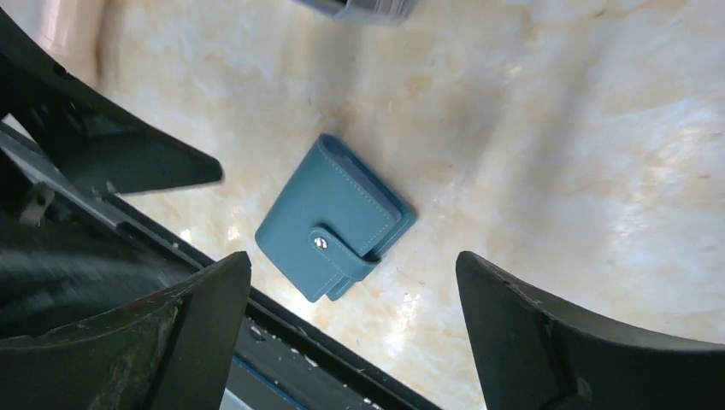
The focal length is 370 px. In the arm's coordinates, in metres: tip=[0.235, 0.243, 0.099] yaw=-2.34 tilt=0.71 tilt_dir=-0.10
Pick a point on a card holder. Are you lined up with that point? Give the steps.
Card holder: pixel (338, 218)
Spot straight below the gripper: (424, 199)
Gap right in the picture ≈ -0.050 m
Gap up in the picture ≈ -0.016 m
Picture right, in the arm's axes = (cos(yaw), sin(yaw)) = (cos(-2.34), sin(-2.34)) = (-0.696, -0.718)
Picture up, in the arm's axes = (-sin(yaw), cos(yaw)) = (0.718, -0.696)
Move = gap right × picture right + gap up × picture up = -0.050 × (-0.696, -0.718) + (-0.016) × (0.718, -0.696) = (0.023, 0.047) m
New position = tip + move = (0.235, 0.243) + (0.023, 0.047) = (0.258, 0.290) m
Distance to move = √(0.023² + 0.047²) = 0.052 m
Lined up (within 0.02 m)? 0.052 ≥ 0.02, so no
